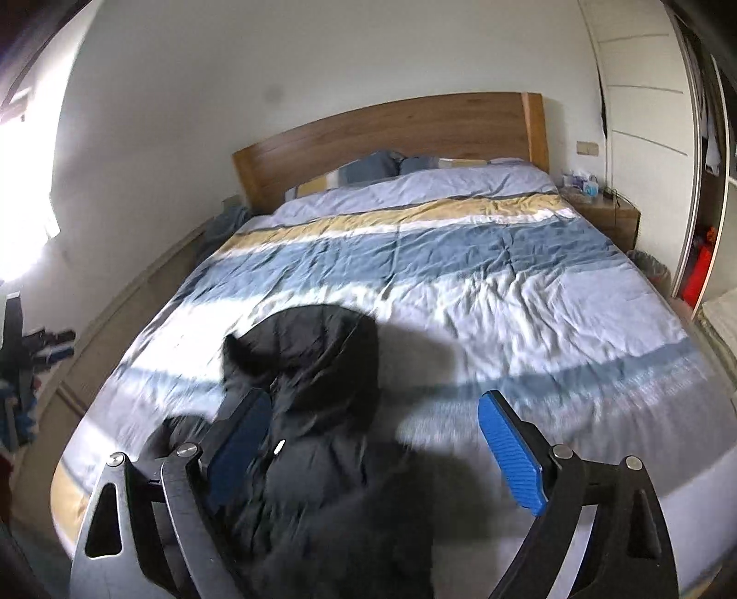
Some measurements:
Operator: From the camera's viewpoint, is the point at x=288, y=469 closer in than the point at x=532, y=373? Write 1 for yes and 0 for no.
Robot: 1
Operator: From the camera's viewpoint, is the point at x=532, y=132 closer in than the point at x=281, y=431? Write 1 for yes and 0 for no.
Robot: 0
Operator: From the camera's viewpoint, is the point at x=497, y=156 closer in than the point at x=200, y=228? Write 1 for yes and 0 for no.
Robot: 1
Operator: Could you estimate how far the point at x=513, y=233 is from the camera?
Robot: 77.3 cm
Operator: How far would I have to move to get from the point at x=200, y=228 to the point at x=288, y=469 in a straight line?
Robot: 195.9 cm
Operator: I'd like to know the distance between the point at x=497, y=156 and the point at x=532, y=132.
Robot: 26.2 cm
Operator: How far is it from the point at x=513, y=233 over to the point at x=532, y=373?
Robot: 53.9 cm
